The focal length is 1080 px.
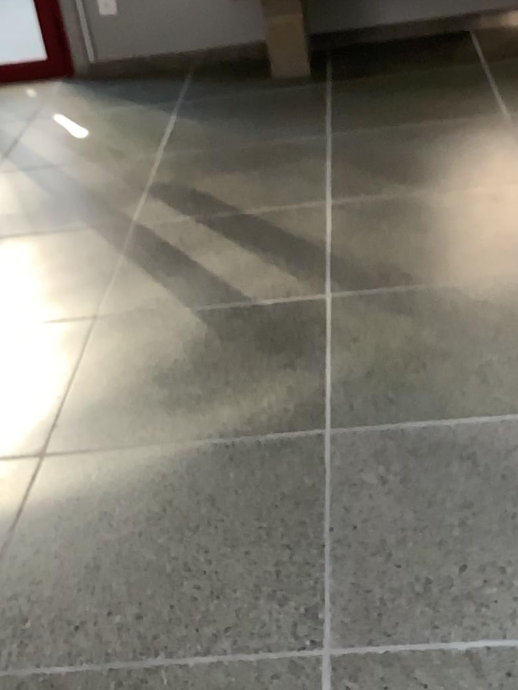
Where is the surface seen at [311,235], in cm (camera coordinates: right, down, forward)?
(17, -35, 346)

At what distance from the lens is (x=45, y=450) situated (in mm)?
2601

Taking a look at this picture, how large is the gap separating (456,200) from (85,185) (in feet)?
4.79

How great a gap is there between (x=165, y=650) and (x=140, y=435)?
2.33ft

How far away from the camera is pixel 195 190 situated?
3940 millimetres

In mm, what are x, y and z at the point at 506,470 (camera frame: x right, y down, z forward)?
(526, 267, 2296)

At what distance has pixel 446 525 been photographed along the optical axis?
217 centimetres

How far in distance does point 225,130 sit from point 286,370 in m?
1.98

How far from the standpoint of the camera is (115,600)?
2.12m

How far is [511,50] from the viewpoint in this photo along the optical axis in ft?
15.8

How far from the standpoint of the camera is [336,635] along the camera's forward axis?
1.96 meters

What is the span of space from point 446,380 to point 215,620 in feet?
2.95

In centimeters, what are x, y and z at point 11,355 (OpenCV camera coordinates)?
(-70, 3, 303)

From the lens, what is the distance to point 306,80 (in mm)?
4912

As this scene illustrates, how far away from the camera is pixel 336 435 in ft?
8.16

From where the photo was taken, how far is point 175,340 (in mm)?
2977
